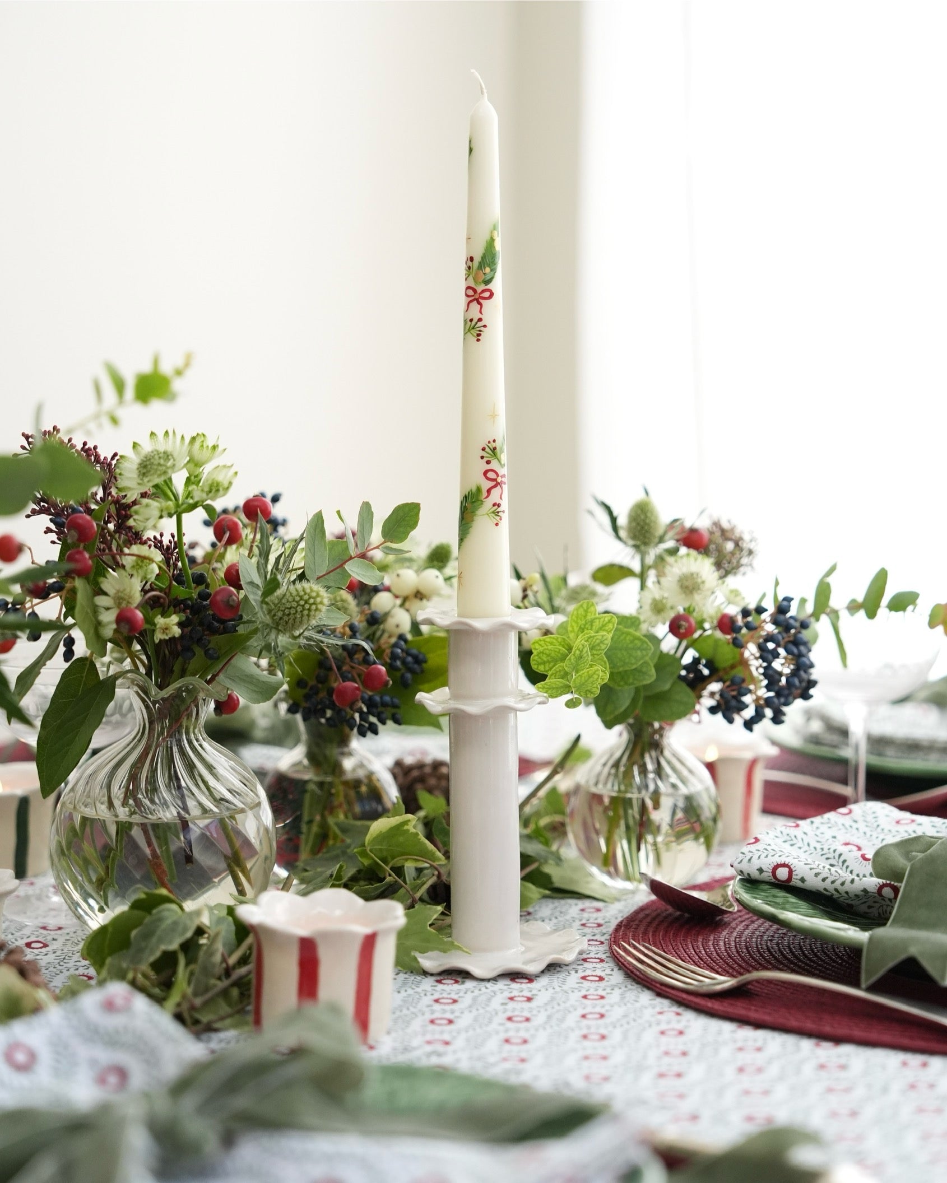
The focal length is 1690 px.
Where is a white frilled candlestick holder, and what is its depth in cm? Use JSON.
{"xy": [487, 800], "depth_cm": 78.7}
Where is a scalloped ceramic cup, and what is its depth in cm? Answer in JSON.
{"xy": [323, 955], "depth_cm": 67.2}
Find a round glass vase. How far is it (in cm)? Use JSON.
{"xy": [161, 815], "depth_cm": 78.6}
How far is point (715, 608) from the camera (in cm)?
92.1
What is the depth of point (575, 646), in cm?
82.2
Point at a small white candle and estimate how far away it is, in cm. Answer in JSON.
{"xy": [481, 391], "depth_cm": 78.9}
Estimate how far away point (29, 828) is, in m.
0.98
